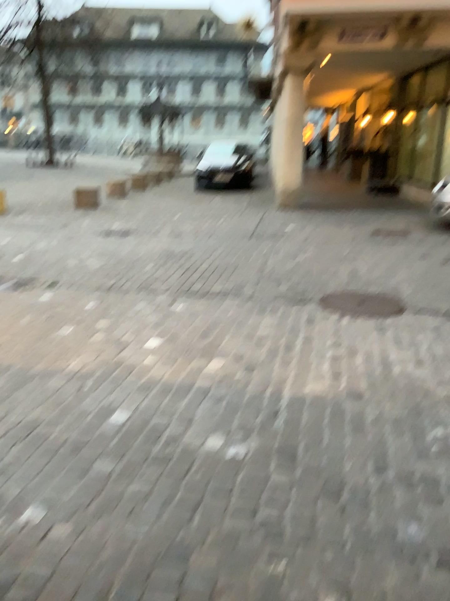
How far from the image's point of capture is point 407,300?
4238mm

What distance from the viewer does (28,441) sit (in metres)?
2.27

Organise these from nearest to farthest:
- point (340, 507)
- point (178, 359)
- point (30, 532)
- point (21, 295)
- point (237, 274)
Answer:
point (30, 532)
point (340, 507)
point (178, 359)
point (21, 295)
point (237, 274)

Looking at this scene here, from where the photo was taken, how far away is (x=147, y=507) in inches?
72.9

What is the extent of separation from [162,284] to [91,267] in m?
0.78

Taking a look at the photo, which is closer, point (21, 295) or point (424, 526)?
point (424, 526)

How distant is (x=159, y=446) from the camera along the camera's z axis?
2.24 m

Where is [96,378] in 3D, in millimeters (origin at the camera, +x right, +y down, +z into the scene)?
(-753, 494, 2924)

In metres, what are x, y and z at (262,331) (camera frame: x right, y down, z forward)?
(0.28, 0.27, 3.63)

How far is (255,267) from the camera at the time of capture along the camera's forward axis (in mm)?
4844

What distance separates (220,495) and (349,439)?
73 centimetres

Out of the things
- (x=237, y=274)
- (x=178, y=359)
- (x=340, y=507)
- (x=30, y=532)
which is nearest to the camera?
(x=30, y=532)

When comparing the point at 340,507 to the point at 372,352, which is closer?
the point at 340,507

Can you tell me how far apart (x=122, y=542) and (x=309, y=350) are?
1961 mm

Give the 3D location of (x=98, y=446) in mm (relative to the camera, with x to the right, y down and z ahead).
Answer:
(-566, 685, 2240)

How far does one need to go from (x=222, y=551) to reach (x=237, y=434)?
0.73m

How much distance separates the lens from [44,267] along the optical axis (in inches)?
187

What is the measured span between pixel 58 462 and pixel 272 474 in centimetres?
91

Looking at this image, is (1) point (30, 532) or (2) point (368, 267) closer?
(1) point (30, 532)

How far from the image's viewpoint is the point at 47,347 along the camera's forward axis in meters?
3.31

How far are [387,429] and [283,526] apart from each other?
33.8 inches

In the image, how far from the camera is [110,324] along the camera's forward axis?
372cm

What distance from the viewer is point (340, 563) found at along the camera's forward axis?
5.30 feet
